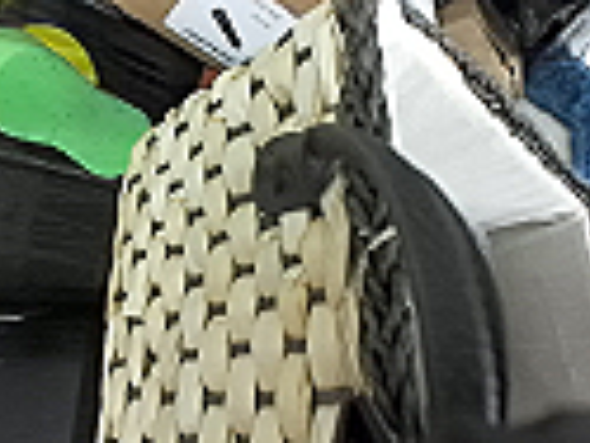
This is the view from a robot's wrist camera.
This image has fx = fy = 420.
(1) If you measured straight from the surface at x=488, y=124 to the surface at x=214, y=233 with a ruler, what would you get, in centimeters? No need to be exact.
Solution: 19cm
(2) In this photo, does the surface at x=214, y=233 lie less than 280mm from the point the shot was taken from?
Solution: yes
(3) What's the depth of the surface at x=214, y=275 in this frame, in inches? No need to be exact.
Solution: 6in
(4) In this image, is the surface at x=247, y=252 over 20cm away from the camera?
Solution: no
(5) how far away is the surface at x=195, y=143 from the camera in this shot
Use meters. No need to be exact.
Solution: 0.19m
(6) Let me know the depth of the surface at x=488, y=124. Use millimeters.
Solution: 257mm
